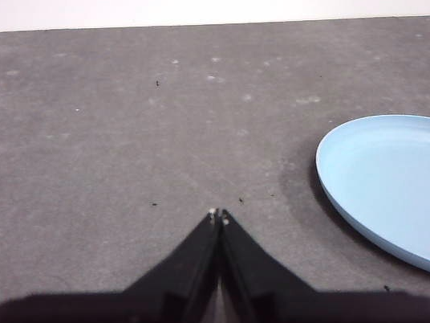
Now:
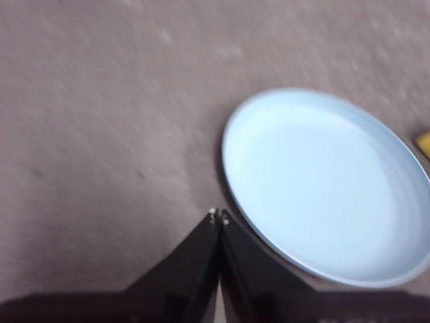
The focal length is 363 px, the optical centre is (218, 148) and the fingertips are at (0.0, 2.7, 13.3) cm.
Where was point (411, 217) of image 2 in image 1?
out of view
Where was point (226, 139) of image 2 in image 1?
[318, 162]
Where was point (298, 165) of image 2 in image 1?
[402, 179]
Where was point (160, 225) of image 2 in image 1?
[265, 239]
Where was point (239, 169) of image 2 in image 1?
[338, 187]
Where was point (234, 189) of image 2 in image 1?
[339, 202]
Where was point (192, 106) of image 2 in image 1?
[280, 144]
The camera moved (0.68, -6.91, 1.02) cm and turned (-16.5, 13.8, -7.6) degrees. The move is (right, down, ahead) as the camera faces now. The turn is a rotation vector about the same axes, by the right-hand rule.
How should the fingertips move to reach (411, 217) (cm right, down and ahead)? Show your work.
In image 1: out of view, so can't triangulate
Depth by eye ≈ 32.4 cm
Right of the camera = (x - centre x) · depth / focal length = (411 - 218) · 32.4 / 363 = 17.2 cm
Down from the camera = (y - centre y) · depth / focal length = (217 - 148) · 32.4 / 363 = 6.2 cm
Offset = (right, down, depth) - fingertips = (17.2, 6.2, 32.4) - (0.0, 2.7, 13.3) = (17.2, 3.5, 19.1) cm
If I closed now, would that point be between the fingertips? no
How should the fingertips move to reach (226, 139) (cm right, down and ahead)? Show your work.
In image 1: (318, 162)
Lens distortion: small
Without the rotation = (318, 162) rotated by (16.5, -13.8, 7.6) degrees = (234, 64)
Shift in y = 64 - 139 = -75 px
Pixels from centre = 64 - 148 = -84 px
Depth = (focal length · move down - pixels from centre · move ahead) / shift = (363 · (-6.91) - (-84) · 1.02) / (-75) = (-2508.33 - (-85.68)) / (-75) = -2422.65 / (-75) = 32.3 cm
Right of the camera = (x - centre x) · depth / focal length = (226 - 218) · 32.3 / 363 = 0.7 cm
Down from the camera = (y - centre y) · depth / focal length = (139 - 148) · 32.3 / 363 = -0.8 cm
Offset = (right, down, depth) - fingertips = (0.7, -0.8, 32.3) - (0.0, 2.7, 13.3) = (0.7, -3.5, 19.0) cm
If I closed now, would that point be between the fingertips? no
